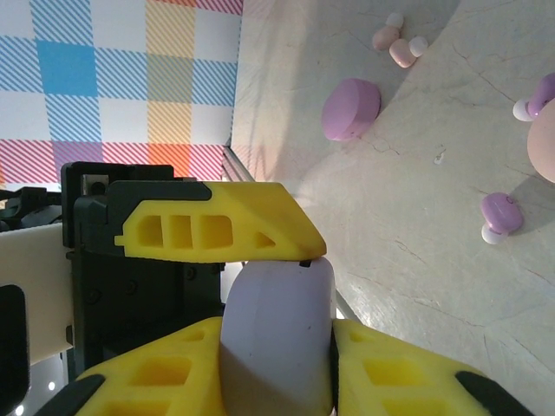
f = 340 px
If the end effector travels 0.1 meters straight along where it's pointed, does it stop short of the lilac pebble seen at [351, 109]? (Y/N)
Y.
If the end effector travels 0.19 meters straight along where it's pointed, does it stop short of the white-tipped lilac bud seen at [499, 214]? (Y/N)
N.
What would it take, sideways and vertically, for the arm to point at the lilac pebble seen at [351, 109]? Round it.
About 0.06 meters to the right and 0.02 meters up.
